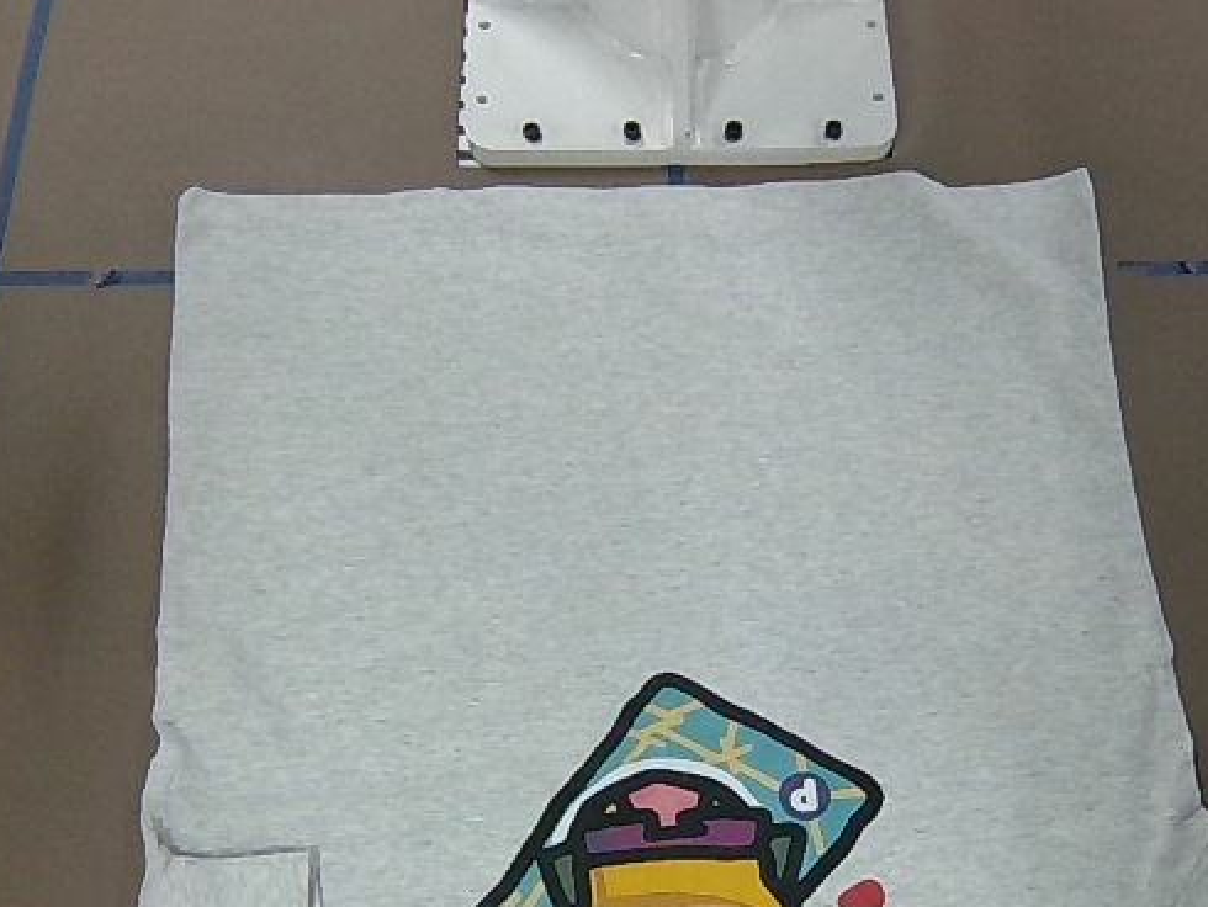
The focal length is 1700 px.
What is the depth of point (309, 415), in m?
0.941
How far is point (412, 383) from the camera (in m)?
0.963
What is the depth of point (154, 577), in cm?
89.5
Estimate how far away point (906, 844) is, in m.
0.854
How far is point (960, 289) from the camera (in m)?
0.995
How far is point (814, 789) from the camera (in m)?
0.857
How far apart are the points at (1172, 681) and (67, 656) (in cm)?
57.6
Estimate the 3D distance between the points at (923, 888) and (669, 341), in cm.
35.2
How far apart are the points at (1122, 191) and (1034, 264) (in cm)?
8.7
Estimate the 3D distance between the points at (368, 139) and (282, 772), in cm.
41.4
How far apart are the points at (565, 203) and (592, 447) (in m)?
0.174
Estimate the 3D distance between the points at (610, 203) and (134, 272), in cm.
27.6
